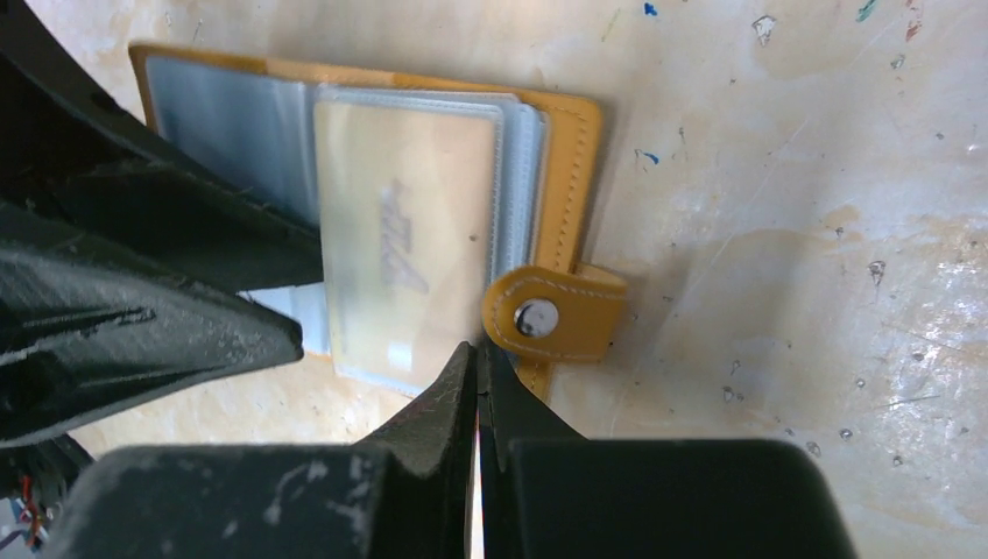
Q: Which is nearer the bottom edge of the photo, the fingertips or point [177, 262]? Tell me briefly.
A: The fingertips are closer to the bottom edge than point [177, 262].
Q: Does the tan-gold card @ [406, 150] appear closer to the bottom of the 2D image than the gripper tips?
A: No.
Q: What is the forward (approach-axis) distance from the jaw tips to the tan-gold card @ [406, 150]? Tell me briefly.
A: 3.3 centimeters from the fingertips.
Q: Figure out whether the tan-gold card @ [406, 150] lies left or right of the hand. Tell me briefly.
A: The tan-gold card @ [406, 150]? left.
